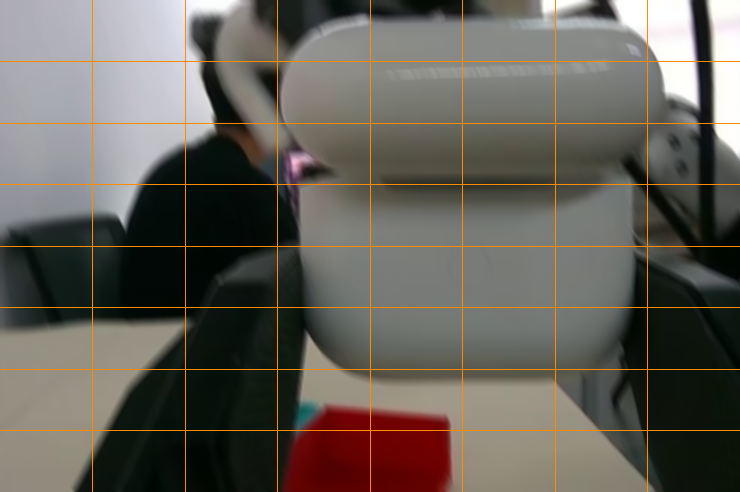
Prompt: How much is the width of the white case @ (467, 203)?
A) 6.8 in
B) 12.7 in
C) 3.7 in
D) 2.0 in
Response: D

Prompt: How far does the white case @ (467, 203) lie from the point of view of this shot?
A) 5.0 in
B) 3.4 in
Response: B

